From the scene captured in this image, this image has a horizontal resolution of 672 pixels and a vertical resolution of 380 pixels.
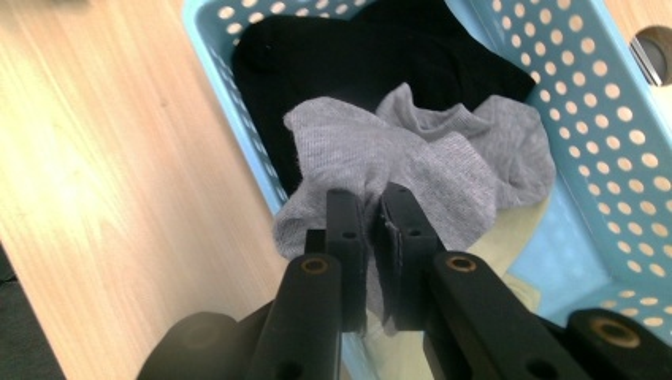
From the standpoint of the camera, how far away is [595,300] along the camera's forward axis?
24.8cm

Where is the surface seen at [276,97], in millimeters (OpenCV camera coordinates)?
(-40, -64, 237)

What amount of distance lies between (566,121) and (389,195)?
201 mm

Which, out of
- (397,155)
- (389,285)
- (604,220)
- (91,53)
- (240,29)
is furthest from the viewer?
(91,53)

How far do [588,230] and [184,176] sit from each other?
0.31 metres

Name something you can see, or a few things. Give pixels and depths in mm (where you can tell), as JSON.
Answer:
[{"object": "black garment", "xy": [357, 54], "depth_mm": 252}, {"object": "grey cloth", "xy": [444, 159]}]

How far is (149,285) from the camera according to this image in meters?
0.25

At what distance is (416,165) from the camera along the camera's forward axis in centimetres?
13.7

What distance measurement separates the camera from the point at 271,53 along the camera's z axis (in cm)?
23.0

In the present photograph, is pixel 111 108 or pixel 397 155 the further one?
pixel 111 108

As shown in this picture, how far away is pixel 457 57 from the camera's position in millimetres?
246

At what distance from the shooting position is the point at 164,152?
0.26 m

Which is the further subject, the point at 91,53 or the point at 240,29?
the point at 91,53

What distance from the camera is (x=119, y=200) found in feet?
0.84

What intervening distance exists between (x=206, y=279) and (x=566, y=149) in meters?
0.28

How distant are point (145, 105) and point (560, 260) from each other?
1.101ft

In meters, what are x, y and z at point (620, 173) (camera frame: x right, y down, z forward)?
(0.181, -0.010, 0.217)

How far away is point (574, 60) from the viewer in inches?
8.44
